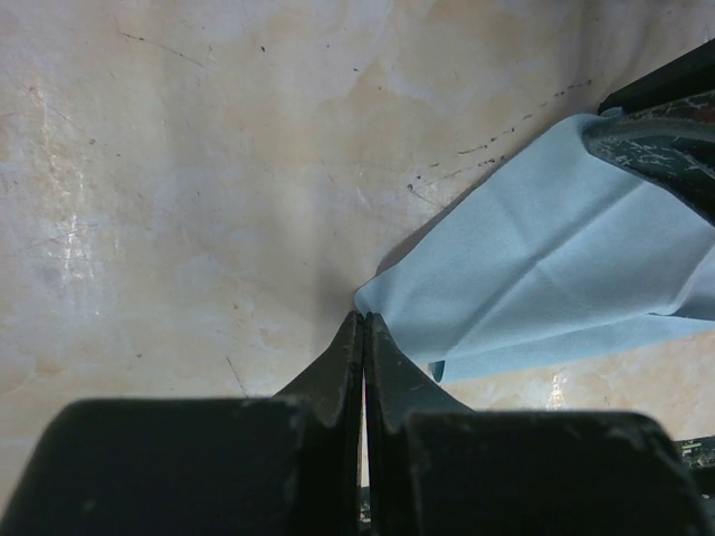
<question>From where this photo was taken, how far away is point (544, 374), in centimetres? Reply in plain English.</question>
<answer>Measured from the camera, point (544, 374) is 18.1 cm away.</answer>
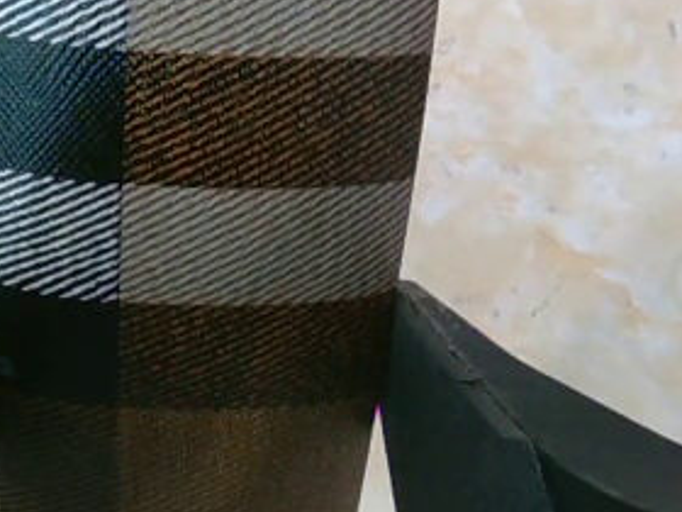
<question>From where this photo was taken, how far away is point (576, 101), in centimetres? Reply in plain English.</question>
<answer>Measured from the camera, point (576, 101) is 40.0 cm away.</answer>
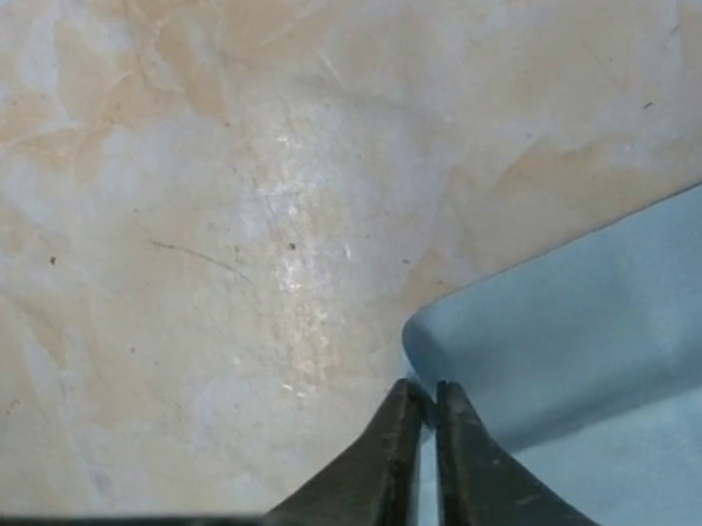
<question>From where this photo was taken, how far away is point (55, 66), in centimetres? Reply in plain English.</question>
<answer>Measured from the camera, point (55, 66) is 16.5 cm away.</answer>
